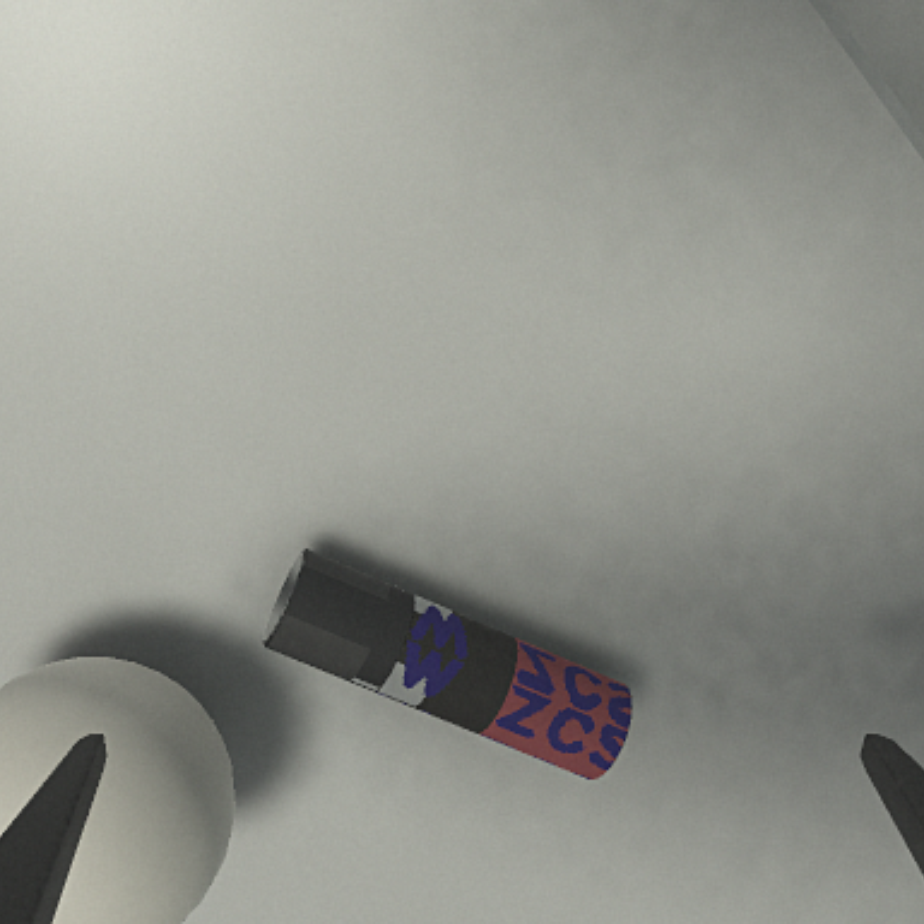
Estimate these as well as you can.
(1) What is the fingertip distance to the ball seen at 138,807 in centimetres?
Solution: Around 4.3 cm.
(2) how far ahead along the gripper direction is the battery seen at 448,665
Answer in centimetres.
Solution: Around 2.3 cm.
(3) does the gripper need to shift left to line up with the surface at 85,10
Solution: Yep.
(4) Along the gripper's axis, how far is the surface at 455,357 ahead of the jaws in centimetres?
Solution: Around 3.8 cm.
(5) which direction should the robot hand go, and how much, to face the surface at 455,357 straight on
Answer in centimetres.
Solution: Left: 0.2 cm and up: 3.1 cm.
(6) In the wrist cam view, is the surface at 465,797 up or down from where the gripper points, and by how much in centimetres?
Solution: Down: 4.1 cm.
(7) How far forward is the surface at 465,797, measured from the fingertips along where the gripper points in centimetres?
Solution: Around 3.6 cm.
(8) how far away is the surface at 85,10 from the camera in this shot
Answer in centimetres.
Solution: Around 12.4 cm.
